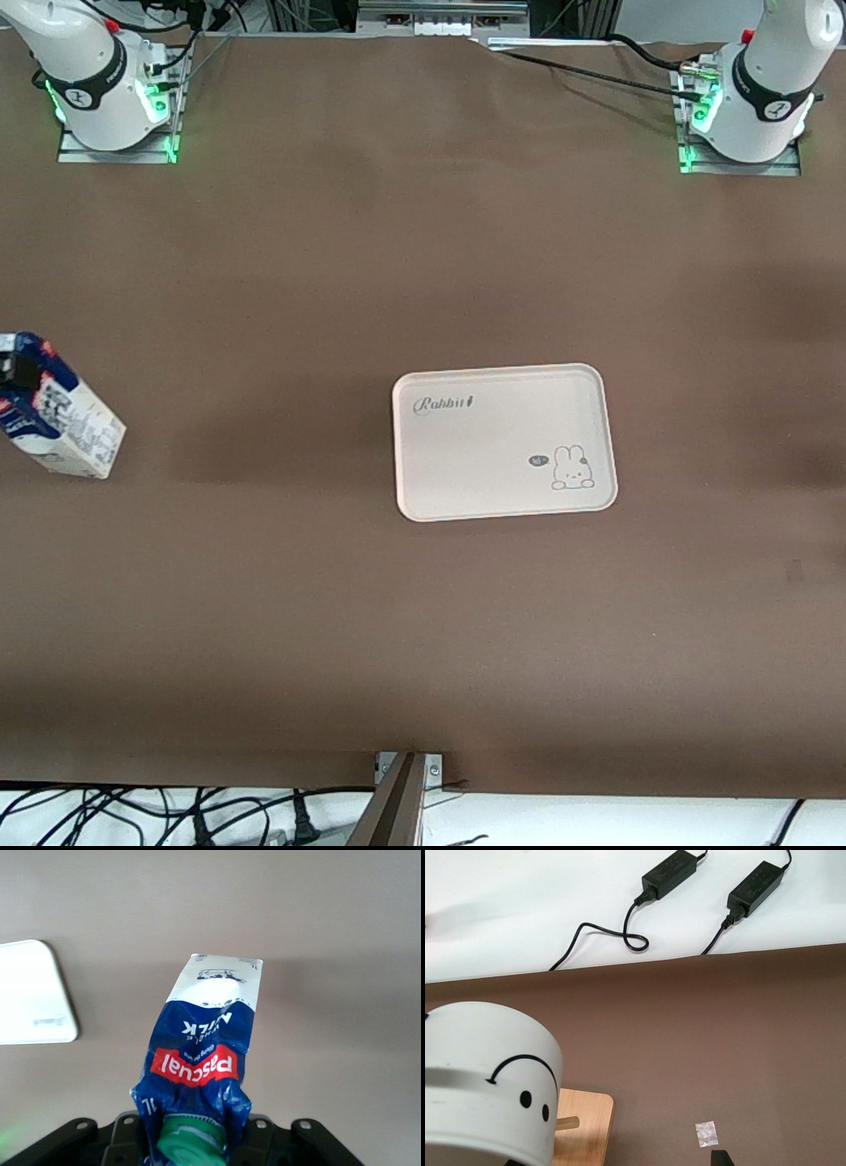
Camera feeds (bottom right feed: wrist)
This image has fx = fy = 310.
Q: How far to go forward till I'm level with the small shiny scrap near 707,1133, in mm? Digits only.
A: 221
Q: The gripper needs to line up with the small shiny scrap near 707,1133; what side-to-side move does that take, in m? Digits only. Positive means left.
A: -0.094
